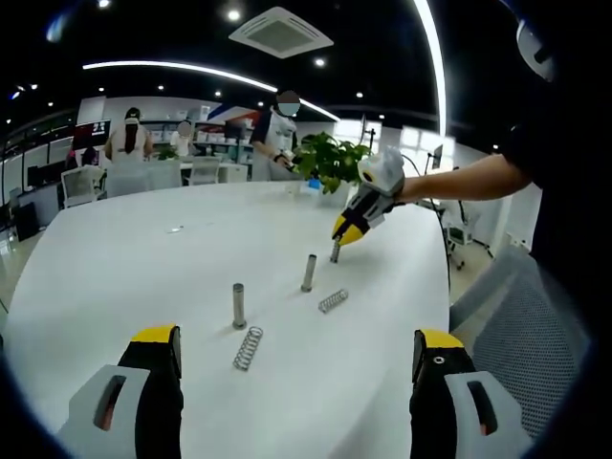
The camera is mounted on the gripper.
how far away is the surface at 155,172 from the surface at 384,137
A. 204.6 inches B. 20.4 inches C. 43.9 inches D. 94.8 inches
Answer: A
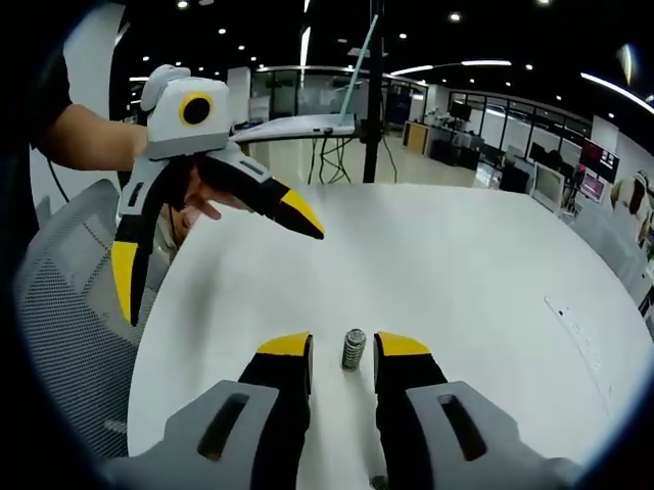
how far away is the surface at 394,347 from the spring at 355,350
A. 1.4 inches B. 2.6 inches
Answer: B
